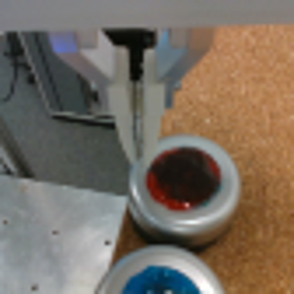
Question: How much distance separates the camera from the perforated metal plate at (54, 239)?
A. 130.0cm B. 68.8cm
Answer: B

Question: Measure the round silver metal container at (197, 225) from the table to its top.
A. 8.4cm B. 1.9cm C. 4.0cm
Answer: C

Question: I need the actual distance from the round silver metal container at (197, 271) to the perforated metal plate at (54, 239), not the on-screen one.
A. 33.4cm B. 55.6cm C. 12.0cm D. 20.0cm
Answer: B

